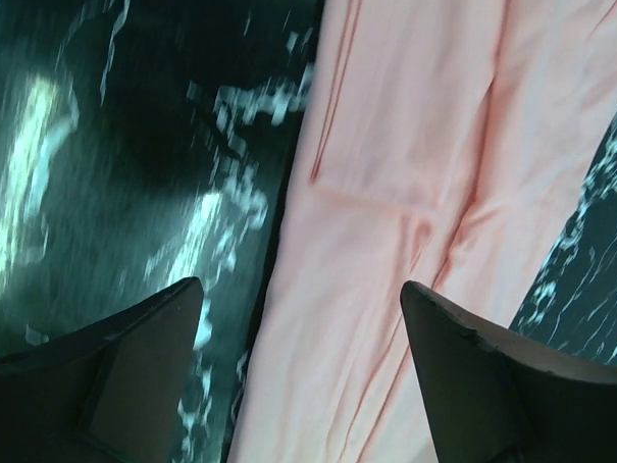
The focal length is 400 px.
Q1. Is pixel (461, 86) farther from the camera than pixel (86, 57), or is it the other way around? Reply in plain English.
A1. Pixel (461, 86), by depth.

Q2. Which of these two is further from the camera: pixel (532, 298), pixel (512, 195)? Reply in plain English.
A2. That would be pixel (532, 298).

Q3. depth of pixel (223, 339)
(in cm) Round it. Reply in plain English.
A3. The depth is 24 cm.

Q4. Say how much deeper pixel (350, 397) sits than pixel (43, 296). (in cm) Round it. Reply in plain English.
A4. Estimated 11 cm.

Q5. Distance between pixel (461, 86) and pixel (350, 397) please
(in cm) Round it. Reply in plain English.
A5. My estimate is 23 cm.

